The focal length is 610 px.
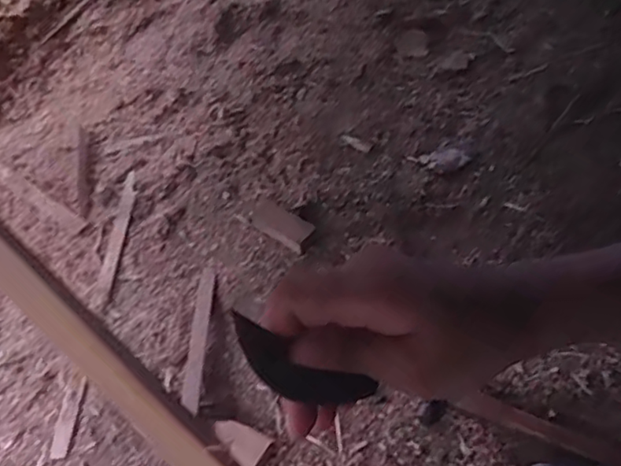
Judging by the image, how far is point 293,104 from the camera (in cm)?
120.0

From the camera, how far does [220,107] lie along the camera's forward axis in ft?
4.035

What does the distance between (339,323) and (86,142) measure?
3.566ft

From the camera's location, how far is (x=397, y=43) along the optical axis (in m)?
1.309

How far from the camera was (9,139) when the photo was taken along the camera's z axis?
4.013 feet

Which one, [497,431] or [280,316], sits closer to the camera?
[280,316]

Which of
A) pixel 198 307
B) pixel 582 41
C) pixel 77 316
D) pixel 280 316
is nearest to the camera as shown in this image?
pixel 77 316

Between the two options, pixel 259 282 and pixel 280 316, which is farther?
pixel 259 282

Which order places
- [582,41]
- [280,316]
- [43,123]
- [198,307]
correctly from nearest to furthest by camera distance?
[280,316] → [198,307] → [582,41] → [43,123]

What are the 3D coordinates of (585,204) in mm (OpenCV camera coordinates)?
(447, -47, 984)

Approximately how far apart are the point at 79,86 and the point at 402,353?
128.0 centimetres

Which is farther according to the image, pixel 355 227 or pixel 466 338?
pixel 355 227

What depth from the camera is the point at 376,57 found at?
126.7 cm

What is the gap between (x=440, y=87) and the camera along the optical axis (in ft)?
3.902

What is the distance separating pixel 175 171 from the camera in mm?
1124

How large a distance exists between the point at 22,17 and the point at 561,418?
137.3cm

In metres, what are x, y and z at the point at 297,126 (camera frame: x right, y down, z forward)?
(-0.024, -0.201, 1.159)

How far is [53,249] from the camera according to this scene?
103.6 cm

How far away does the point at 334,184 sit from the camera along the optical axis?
104.3 centimetres

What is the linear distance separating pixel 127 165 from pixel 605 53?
912mm

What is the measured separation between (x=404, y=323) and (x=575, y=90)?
1015 mm

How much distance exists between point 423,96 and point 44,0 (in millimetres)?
938

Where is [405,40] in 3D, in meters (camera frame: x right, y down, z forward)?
(0.203, -0.410, 1.304)
